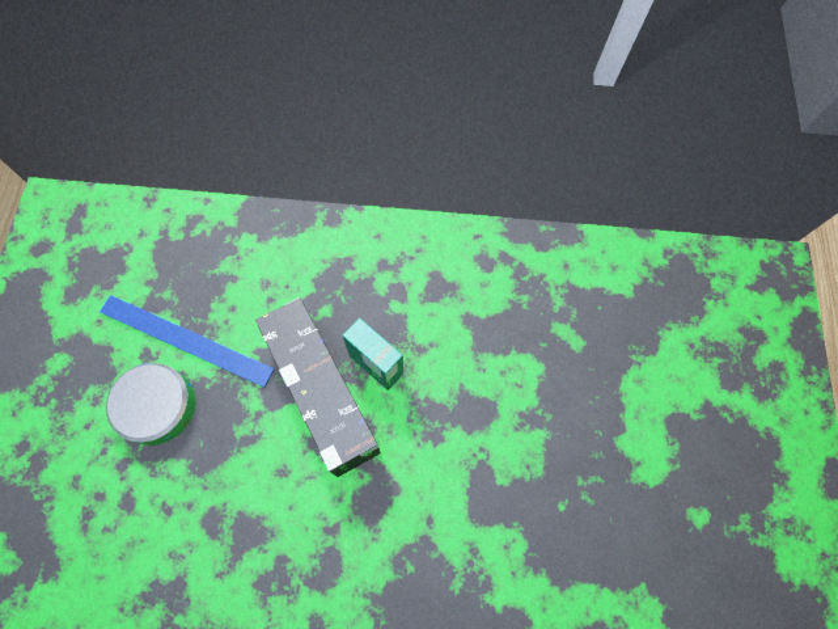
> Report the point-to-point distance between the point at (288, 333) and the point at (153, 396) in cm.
16.1
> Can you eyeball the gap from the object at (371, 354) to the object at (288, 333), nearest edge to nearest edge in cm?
1.9
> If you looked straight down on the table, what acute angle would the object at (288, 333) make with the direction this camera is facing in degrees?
32
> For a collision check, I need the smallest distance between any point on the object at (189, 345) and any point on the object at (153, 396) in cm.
2.4
